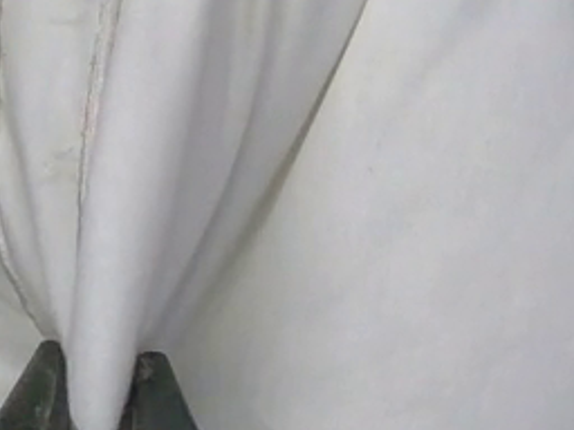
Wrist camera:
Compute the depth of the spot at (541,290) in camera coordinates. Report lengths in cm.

16.6 cm.

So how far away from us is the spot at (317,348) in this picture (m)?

0.155 m.

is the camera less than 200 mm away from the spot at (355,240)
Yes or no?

Yes.

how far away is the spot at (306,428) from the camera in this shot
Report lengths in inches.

6.0 in.

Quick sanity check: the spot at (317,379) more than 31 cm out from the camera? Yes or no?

No.

